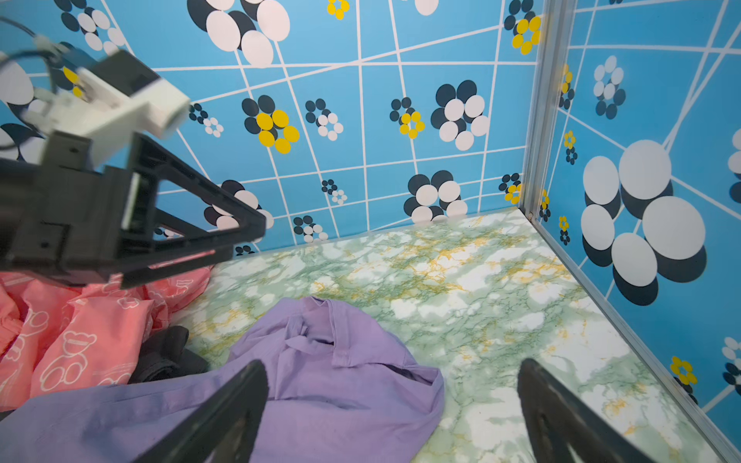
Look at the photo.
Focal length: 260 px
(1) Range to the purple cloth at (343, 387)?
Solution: 356 mm
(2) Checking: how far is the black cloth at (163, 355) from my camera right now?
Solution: 409 mm
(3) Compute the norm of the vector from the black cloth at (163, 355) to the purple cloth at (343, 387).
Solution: 300 mm
